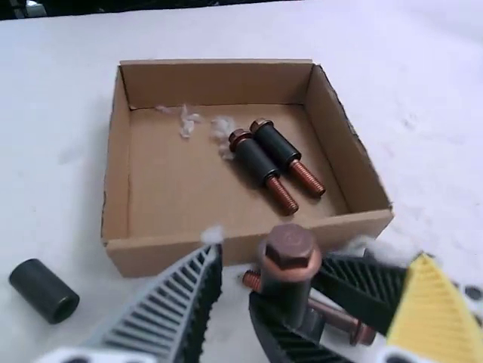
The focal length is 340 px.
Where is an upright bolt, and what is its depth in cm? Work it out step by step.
Pixel: (290, 253)
Endpoints: (260, 264), (310, 280)
Apparent span = √((310 − 260)² + (280 − 264)²) = 52 px
Physical span ≈ 1.7 cm
Depth = focal length × physical span / apparent span = 340 × 1.7 / 52 = 11.1 cm
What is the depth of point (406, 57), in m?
0.360
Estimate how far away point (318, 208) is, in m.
0.239
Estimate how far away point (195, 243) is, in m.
0.181
